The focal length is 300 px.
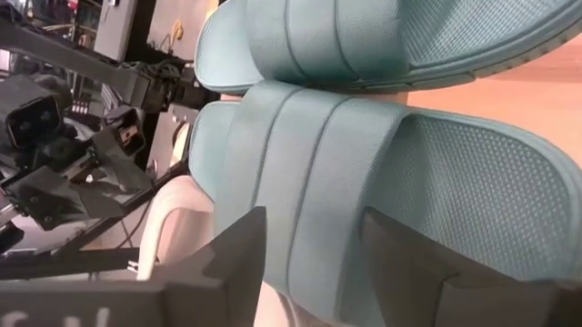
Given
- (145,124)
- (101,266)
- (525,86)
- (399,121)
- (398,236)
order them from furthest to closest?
(145,124)
(101,266)
(525,86)
(399,121)
(398,236)

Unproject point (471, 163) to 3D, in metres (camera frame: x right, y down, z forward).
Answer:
(0.064, -0.001, 0.103)

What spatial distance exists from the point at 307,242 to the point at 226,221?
0.157 feet

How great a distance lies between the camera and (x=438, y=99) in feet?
0.920

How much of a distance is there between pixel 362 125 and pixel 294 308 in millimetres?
103

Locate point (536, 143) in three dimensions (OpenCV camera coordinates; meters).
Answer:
(0.075, -0.007, 0.089)

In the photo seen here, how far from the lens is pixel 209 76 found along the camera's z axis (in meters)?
0.248

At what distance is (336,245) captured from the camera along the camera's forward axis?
0.369 feet

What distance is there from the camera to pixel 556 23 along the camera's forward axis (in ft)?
0.293

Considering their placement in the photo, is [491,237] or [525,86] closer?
[491,237]

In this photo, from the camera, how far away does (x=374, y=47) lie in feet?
0.381

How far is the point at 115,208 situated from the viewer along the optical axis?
268 millimetres

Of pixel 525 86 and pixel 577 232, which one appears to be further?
pixel 525 86

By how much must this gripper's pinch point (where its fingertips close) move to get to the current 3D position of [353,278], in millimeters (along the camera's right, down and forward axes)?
(15, 27, 8)

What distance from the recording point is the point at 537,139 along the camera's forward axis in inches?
3.54

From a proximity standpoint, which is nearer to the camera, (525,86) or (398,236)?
(398,236)

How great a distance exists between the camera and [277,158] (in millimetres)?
128

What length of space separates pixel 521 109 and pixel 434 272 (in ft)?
0.779

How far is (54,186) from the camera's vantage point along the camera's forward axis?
255 millimetres

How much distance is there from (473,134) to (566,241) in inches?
1.58

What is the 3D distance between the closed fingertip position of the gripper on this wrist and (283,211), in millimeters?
22

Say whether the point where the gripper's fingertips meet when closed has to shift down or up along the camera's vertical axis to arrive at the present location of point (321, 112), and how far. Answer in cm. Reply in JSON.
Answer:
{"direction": "up", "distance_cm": 4.0}

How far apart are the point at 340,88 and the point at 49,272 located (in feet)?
2.103

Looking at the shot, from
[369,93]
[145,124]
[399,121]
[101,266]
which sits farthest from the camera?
[145,124]

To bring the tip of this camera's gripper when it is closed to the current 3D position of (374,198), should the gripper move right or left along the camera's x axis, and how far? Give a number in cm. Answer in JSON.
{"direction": "right", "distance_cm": 2.2}

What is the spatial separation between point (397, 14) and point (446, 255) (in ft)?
0.280

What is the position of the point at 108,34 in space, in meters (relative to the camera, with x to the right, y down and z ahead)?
(-0.544, -0.398, 0.881)
